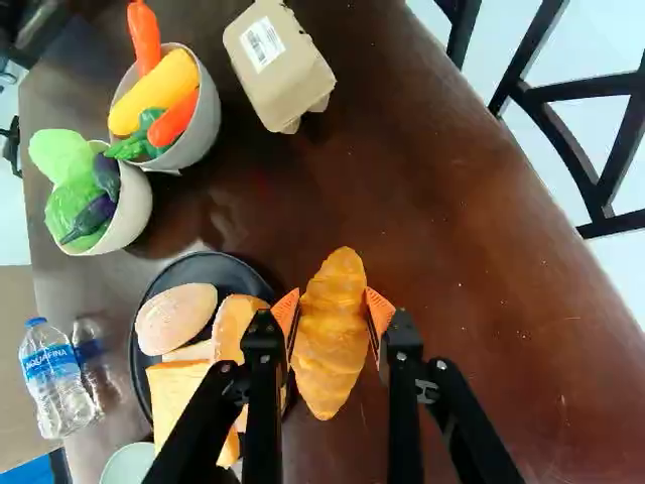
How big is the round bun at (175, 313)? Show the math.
Actual span ≈ 6.8 cm
Endpoints: (164, 291), (189, 340)
Span in the image = √((189 - 164)² + (340 - 291)²) = 55 px
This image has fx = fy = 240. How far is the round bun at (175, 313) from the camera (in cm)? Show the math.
Distance from the camera = focal length · actual span / span in the image = 240 · 6.8 / 55 = 29.7 cm
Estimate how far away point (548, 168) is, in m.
0.787
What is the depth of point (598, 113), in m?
0.756
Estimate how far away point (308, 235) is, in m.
0.292
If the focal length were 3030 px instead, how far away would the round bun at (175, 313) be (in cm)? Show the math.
Distance from the camera = focal length · actual span / span in the image = 3030 · 6.8 / 55 = 374.6 cm
